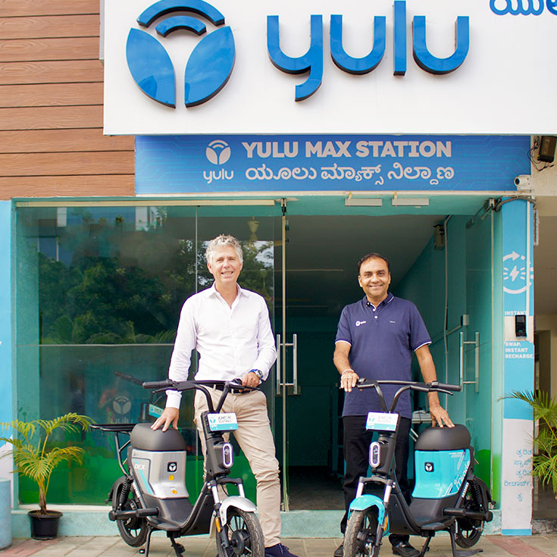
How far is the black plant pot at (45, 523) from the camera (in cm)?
574.6
